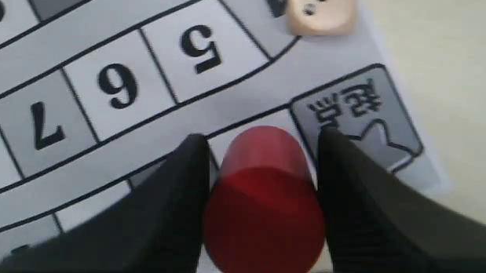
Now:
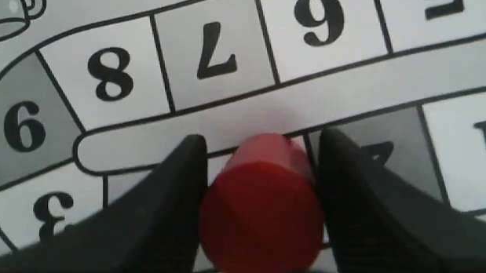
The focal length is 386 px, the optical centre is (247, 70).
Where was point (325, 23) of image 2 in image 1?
[124, 88]
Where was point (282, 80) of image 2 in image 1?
[101, 139]
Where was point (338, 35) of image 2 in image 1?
[136, 96]
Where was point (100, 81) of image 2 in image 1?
out of view
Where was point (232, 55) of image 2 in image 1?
[59, 126]
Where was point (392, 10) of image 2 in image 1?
[171, 70]
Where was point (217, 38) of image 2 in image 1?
[43, 115]
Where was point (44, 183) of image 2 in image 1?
out of view
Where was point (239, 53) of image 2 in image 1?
[63, 124]
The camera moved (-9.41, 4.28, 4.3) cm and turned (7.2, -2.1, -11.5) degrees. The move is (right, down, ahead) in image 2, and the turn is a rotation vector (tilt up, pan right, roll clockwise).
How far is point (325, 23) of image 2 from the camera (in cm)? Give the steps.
Match in image 1: (124, 88)
Lens distortion: small
Corrected for the turn = (124, 88) rotated by (-7.2, 2.1, 11.5) degrees = (132, 113)
Shift in x = 132 − 325 = -193 px
Pixels from centre = 132 − 247 = -115 px
Depth = (focal length × move right − pixels from centre × move ahead) ÷ shift = (386 × (-9.41) − (-115) × 4.3) ÷ (-193) = (-3632.26 − (-494.5)) ÷ (-193) = -3137.76 ÷ (-193) = 16.3 cm
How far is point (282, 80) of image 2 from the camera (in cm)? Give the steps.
Match in image 1: (101, 139)
Lens distortion: small
Corrected for the turn = (101, 139) rotated by (-7.2, 2.1, 11.5) degrees = (98, 159)
Shift in x = 98 − 282 = -184 px
Pixels from centre = 98 − 247 = -149 px
Depth = (focal length × move right − pixels from centre × move ahead) ÷ shift = (386 × (-9.41) − (-149) × 4.3) ÷ (-184) = (-3632.26 − (-640.7)) ÷ (-184) = -2991.56 ÷ (-184) = 16.3 cm
